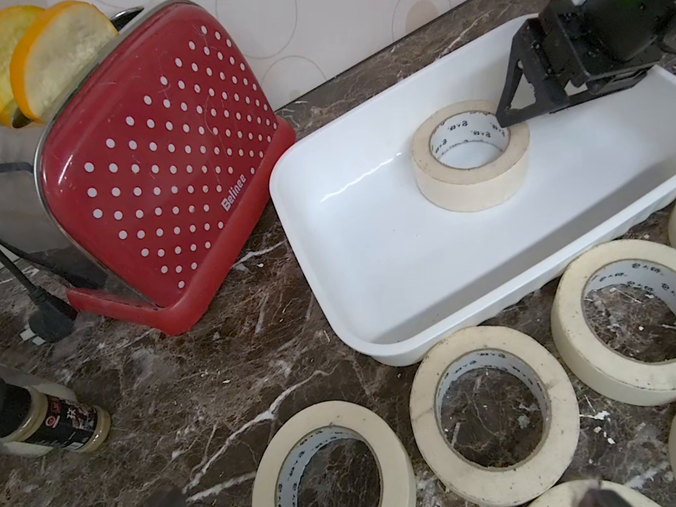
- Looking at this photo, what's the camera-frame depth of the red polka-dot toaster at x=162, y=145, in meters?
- About 0.347 meters.
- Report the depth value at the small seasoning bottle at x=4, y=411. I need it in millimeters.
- Roughly 304 millimeters.
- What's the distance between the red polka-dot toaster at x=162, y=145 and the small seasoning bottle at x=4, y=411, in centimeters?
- About 22.4 centimeters, straight-line.
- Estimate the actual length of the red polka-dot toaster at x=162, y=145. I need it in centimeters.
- Probably 30.9 centimeters.
